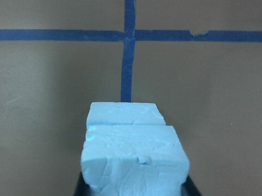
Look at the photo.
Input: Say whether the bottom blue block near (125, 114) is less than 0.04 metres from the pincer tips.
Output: no
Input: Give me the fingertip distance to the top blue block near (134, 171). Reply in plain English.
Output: The distance from the fingertips to the top blue block near (134, 171) is 0.025 metres.
